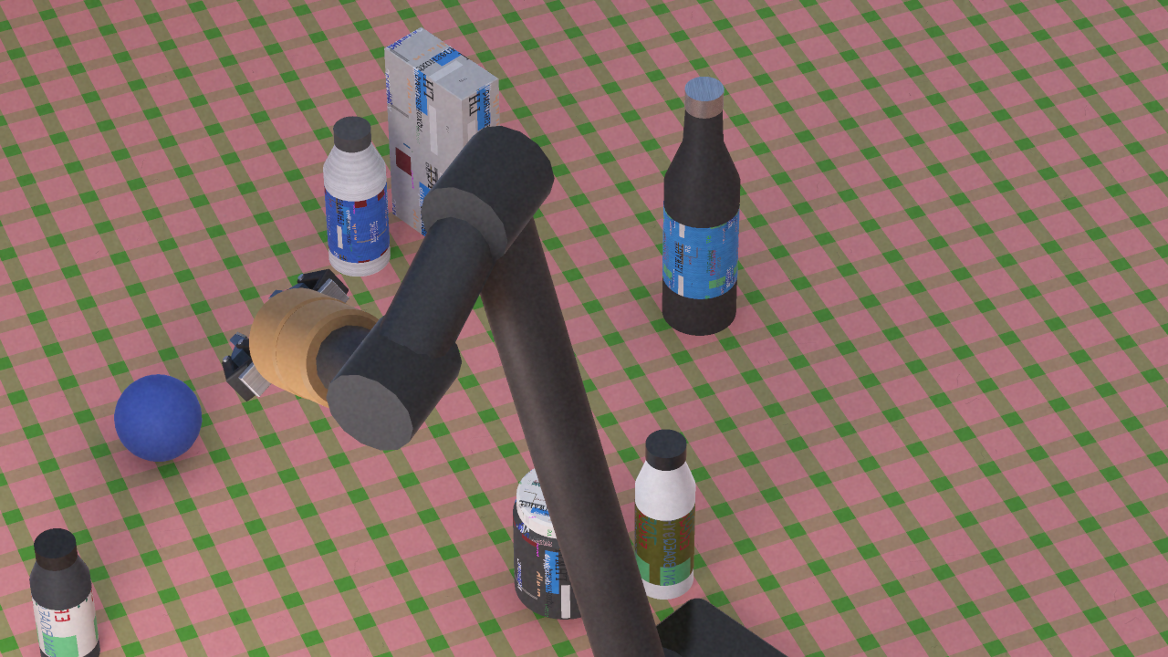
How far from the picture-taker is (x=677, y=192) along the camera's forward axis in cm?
290.5

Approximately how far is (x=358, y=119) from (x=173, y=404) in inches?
11.47

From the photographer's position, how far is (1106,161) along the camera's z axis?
3151 mm

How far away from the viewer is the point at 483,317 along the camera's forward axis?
3.012 metres

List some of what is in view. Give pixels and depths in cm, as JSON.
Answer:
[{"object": "bottle", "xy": [701, 219], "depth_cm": 291.1}]

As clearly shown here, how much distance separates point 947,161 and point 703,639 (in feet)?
1.944

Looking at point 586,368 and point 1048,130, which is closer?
point 586,368

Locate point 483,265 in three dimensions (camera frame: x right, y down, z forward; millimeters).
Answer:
(-62, -39, 2288)

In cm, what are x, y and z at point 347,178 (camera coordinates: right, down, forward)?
(-18.9, -12.0, 298.1)

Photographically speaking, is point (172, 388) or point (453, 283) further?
point (172, 388)

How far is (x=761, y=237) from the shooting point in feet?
10.110

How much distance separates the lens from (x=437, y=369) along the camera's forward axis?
2.279 meters

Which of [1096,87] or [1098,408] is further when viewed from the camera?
[1096,87]

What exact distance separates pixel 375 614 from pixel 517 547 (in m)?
0.123

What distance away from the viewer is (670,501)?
271.6 centimetres

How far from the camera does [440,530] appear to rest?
2838 mm

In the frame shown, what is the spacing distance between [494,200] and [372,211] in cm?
74.7

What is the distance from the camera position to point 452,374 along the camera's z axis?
2295 mm
